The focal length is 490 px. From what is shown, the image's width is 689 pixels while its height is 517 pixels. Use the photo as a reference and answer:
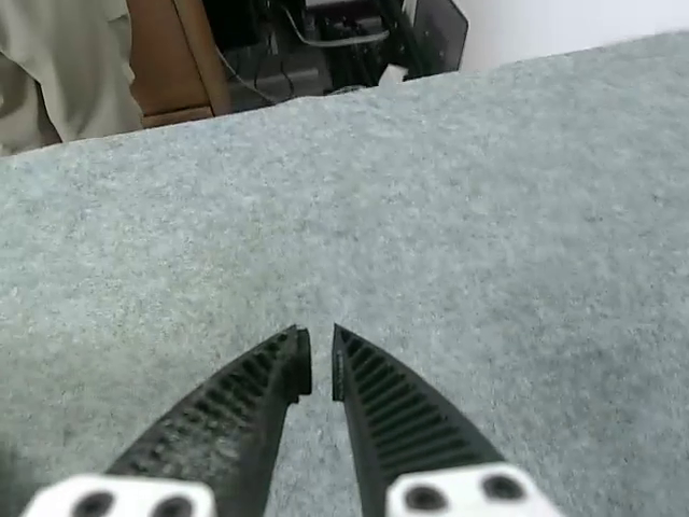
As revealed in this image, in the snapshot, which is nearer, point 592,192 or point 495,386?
point 495,386

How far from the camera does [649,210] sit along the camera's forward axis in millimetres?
347

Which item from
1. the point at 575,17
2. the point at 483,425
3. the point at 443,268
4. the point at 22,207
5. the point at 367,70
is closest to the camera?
the point at 483,425

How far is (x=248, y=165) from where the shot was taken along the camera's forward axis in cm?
41.5

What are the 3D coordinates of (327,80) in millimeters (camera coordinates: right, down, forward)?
(-29, -473, 1347)

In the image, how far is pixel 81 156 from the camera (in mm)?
445

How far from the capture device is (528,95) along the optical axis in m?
0.409

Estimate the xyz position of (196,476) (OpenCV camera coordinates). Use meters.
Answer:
(-0.023, 0.037, 0.080)

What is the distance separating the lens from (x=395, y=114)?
0.419 metres

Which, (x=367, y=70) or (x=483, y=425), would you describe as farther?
(x=367, y=70)

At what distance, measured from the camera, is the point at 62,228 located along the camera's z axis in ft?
1.341

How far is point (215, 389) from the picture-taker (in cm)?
10.1

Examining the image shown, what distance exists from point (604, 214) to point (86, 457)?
38.9cm

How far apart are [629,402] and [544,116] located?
0.224 metres

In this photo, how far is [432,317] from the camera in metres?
0.333

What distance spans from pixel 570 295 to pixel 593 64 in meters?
0.217

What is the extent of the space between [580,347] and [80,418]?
0.332m

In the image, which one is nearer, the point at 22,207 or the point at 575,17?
the point at 22,207

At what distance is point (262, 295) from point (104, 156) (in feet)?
0.693

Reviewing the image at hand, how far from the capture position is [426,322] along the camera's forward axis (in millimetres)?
332

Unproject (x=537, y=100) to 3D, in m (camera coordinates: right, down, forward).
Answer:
(0.165, -0.125, 0.405)

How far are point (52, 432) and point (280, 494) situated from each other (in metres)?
0.163

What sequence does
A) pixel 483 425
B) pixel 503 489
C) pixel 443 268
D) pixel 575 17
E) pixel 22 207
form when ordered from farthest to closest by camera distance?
1. pixel 575 17
2. pixel 22 207
3. pixel 443 268
4. pixel 483 425
5. pixel 503 489
